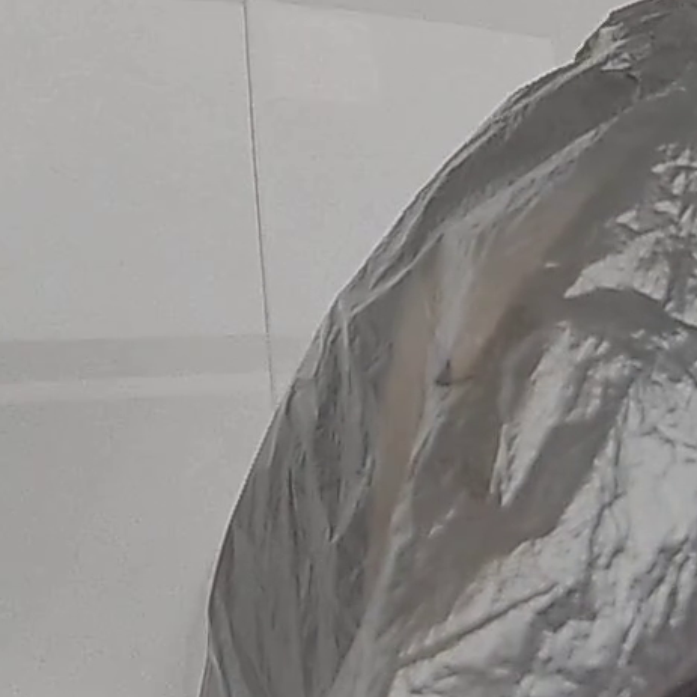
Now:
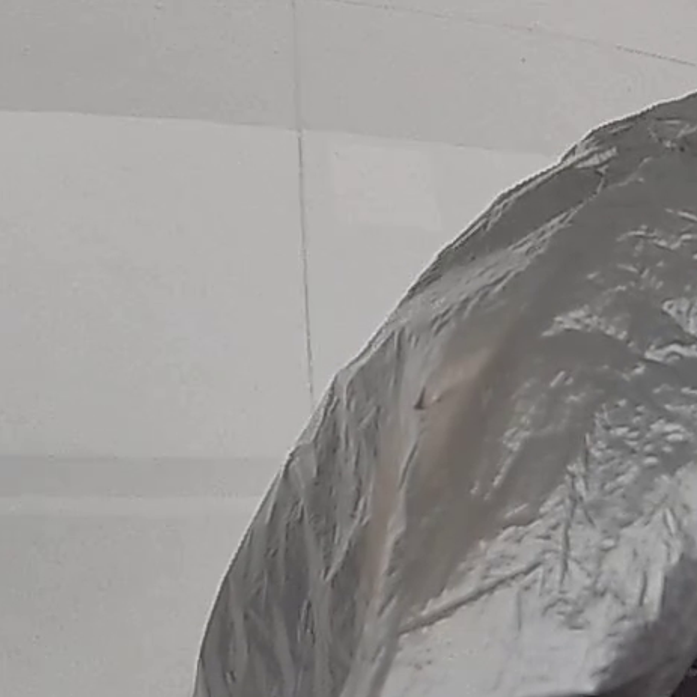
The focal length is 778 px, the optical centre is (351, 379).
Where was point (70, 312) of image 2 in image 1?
[12, 149]
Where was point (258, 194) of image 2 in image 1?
[203, 29]
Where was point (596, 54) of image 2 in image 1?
out of view
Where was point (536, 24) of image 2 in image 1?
out of view
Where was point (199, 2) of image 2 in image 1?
out of view
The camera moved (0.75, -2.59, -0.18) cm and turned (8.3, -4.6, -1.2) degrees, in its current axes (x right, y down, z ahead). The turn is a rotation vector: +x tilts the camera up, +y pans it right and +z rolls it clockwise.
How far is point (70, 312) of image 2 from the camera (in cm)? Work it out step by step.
Match in image 1: (12, 149)
Lens distortion: too large to triangulate
Estimated depth ≈ 34.3 cm
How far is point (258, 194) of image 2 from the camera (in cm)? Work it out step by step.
Match in image 1: (203, 29)
Lens distortion: too large to triangulate
Estimated depth ≈ 38.9 cm
